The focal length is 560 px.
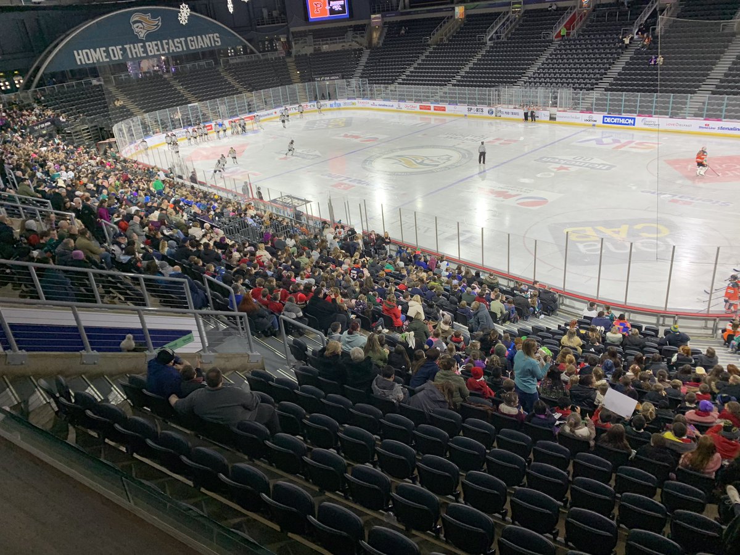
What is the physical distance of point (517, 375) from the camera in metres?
7.85

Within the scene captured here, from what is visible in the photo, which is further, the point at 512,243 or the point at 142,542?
the point at 512,243

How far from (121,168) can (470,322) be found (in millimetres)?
21004

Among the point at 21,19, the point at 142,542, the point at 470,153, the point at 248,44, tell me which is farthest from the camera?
the point at 248,44

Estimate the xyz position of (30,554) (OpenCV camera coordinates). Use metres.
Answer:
(-2.42, 1.98, 4.01)

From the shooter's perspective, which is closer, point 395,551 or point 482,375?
point 395,551

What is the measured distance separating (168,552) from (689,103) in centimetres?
3406

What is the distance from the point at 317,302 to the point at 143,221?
21.4 ft

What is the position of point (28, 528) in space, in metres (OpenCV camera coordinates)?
(-2.55, 1.88, 4.20)

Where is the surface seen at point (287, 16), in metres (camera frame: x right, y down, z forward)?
(-8.01, -25.16, 54.28)

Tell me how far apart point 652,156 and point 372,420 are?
2597cm

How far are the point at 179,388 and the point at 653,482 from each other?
506cm

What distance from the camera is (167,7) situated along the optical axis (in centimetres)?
4597

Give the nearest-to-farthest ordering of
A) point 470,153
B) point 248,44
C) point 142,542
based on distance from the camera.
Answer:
point 142,542 < point 470,153 < point 248,44

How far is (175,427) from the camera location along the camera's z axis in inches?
253

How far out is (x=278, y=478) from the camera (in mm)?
5828

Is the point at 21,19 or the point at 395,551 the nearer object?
the point at 395,551

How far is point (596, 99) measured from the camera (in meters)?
34.0

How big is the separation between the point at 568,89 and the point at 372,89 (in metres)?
17.6

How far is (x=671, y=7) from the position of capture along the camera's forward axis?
115 ft

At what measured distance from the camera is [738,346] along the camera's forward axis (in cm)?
1173

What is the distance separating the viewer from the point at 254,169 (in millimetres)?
31547

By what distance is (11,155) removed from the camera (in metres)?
21.0
